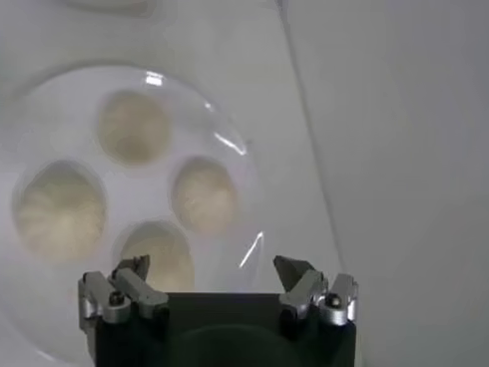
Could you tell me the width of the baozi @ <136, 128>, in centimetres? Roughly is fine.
8
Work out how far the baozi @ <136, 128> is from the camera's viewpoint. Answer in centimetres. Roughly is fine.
37
